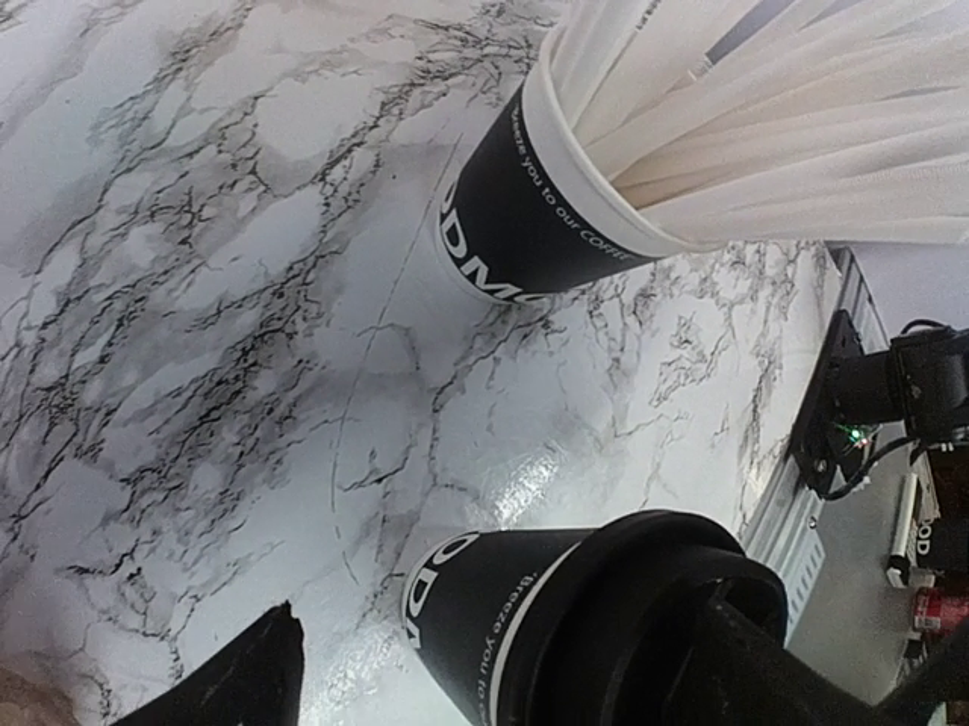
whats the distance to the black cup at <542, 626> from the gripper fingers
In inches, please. 0.4 inches
